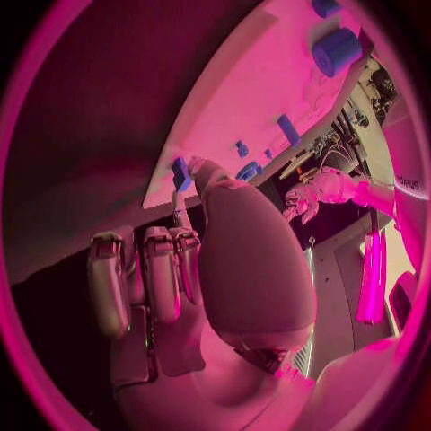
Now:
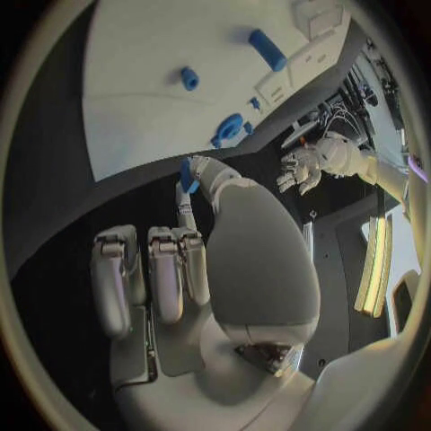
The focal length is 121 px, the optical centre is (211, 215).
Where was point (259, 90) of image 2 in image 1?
[272, 145]
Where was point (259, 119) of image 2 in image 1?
[267, 162]
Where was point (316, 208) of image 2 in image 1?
[315, 235]
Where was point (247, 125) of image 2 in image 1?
[258, 168]
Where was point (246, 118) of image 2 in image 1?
[259, 163]
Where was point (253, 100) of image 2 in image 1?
[267, 151]
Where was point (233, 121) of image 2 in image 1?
[250, 168]
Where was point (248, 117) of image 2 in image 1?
[260, 162]
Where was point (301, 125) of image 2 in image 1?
[298, 157]
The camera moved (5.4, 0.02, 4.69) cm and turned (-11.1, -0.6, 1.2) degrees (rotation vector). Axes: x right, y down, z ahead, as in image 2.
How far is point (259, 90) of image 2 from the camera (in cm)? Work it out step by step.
Match in image 1: (272, 145)
Lens distortion: too large to triangulate
Depth by eye ≈ 15.2 cm
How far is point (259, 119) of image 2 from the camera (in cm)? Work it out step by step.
Match in image 1: (267, 162)
Lens distortion: too large to triangulate
Depth by eye ≈ 28.4 cm
